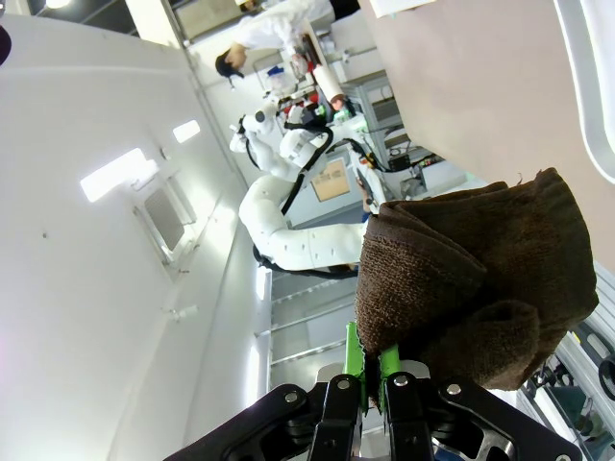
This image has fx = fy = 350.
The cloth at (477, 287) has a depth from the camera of twelve centimetres.
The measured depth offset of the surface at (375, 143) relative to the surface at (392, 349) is two hundred four centimetres.
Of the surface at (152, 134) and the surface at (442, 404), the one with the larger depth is the surface at (152, 134).
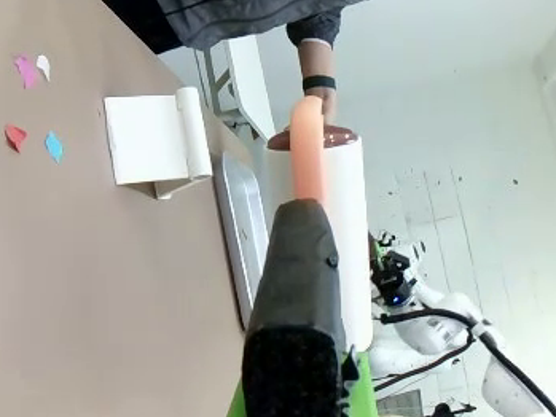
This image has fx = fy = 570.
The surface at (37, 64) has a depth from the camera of forty-eight centimetres.
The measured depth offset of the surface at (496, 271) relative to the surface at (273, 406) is three hundred eighty-six centimetres.
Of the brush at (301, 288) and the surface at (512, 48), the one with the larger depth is the surface at (512, 48).
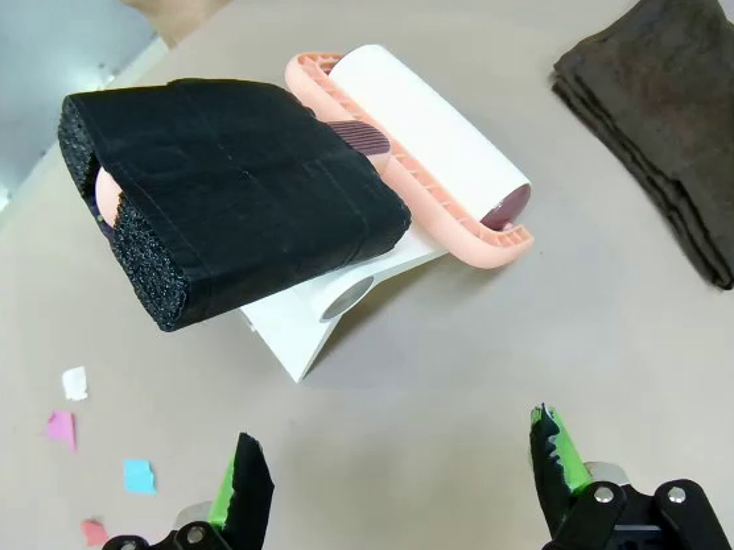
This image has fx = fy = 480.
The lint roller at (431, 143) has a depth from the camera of nineteen centimetres.
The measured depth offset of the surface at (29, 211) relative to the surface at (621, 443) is nine centimetres.
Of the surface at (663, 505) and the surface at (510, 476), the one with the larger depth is the surface at (510, 476).
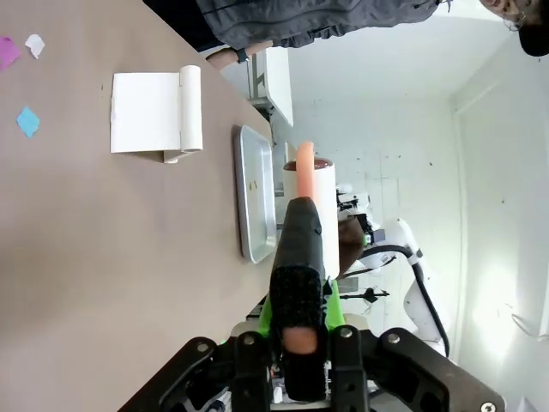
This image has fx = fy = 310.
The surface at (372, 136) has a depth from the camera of three hundred seventy-seven centimetres.
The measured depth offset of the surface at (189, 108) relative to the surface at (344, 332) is twenty-four centimetres.
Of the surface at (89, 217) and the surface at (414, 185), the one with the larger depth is the surface at (414, 185).
